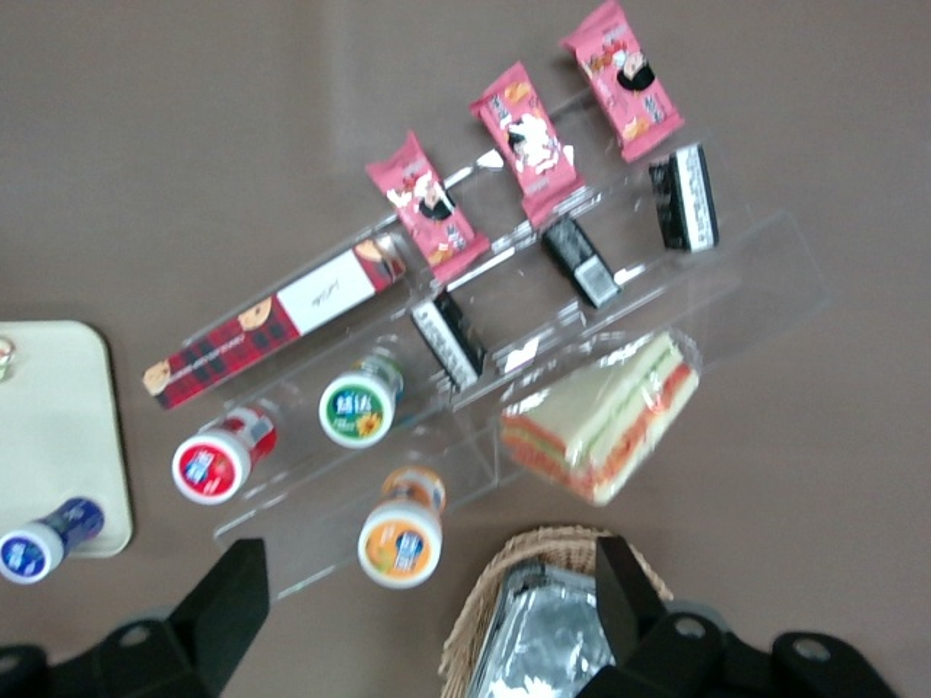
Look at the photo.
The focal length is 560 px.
real length of the small dark packet at pixel (568, 243)	0.071 m
the small dark packet at pixel (568, 243) real width	0.028 m
